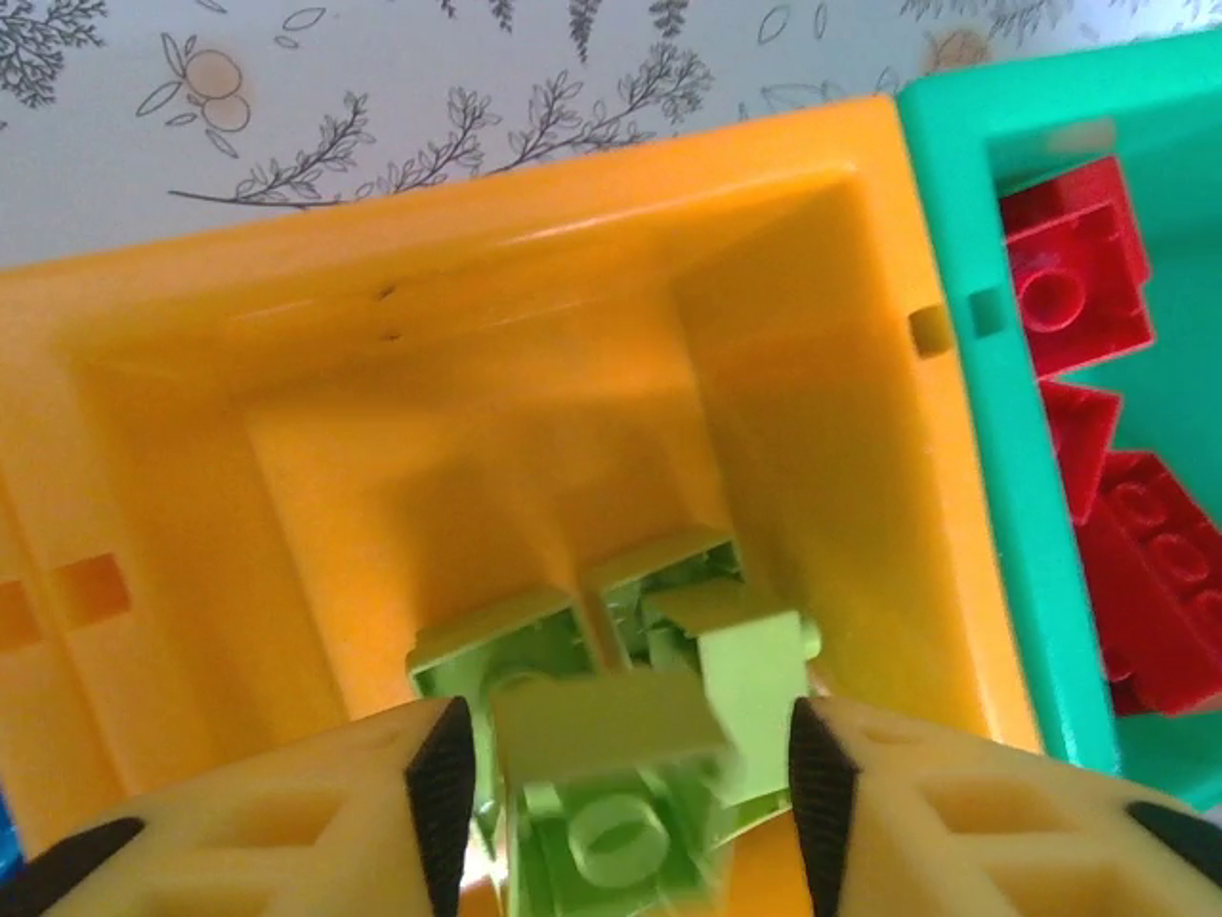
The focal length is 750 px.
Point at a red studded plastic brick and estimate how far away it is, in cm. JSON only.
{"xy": [1148, 543], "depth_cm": 17.8}
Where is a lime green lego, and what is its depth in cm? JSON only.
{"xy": [617, 763], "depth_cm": 9.9}
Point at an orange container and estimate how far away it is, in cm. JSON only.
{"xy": [298, 440], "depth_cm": 15.5}
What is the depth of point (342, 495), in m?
0.158
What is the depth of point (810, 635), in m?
0.134
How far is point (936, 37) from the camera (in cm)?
19.6
